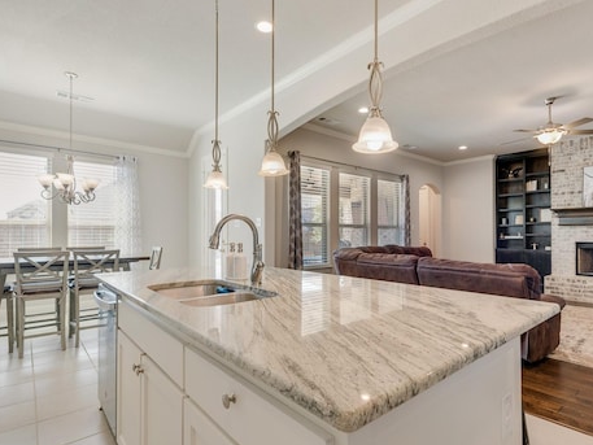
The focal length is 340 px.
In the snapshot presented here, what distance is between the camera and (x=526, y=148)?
652 centimetres

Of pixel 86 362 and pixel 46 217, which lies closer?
pixel 86 362

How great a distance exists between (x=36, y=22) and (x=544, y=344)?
17.2 ft

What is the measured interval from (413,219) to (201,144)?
175 inches

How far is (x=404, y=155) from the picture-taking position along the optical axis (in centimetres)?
704

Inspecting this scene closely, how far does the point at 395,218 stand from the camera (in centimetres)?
683

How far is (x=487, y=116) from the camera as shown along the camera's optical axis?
485 cm

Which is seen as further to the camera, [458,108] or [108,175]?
[108,175]

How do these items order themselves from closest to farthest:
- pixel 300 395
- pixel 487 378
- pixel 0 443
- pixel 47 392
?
1. pixel 300 395
2. pixel 487 378
3. pixel 0 443
4. pixel 47 392

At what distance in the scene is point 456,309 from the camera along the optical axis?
1.16 meters

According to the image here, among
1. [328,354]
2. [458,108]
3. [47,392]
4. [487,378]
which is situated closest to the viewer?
[328,354]

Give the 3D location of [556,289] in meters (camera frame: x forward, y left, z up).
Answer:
(5.86, -4.88, -1.27)

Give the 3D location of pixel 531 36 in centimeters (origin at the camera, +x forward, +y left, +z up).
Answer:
(286, -208, 163)

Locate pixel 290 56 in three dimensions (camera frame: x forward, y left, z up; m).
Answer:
(3.49, 0.04, 1.67)

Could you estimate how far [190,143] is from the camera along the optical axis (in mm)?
6404

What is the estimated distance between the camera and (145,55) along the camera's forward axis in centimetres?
359

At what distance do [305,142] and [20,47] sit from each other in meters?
3.36

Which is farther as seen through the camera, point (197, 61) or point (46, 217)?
point (46, 217)

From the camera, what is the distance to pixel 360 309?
1.20 m

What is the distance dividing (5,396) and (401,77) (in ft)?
15.0

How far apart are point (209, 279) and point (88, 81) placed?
350cm

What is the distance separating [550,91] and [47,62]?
5.66m

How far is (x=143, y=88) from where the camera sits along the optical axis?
4.42m
